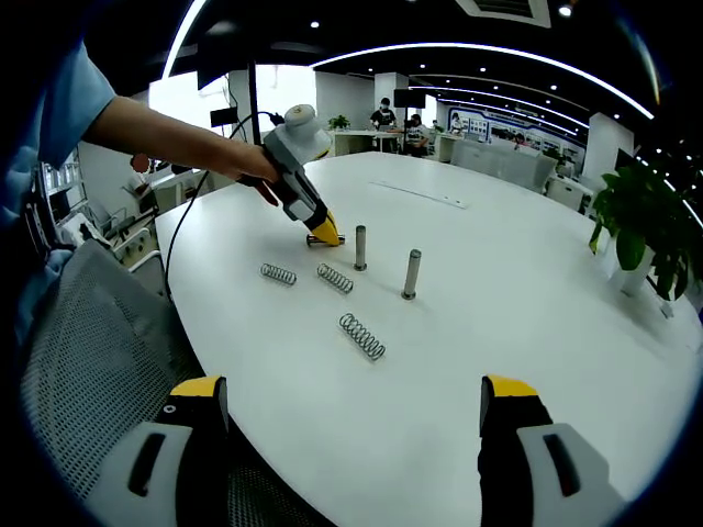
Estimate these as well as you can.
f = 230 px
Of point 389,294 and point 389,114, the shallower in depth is point 389,294.
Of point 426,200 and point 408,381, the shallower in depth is point 408,381.
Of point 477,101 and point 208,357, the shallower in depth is point 208,357.
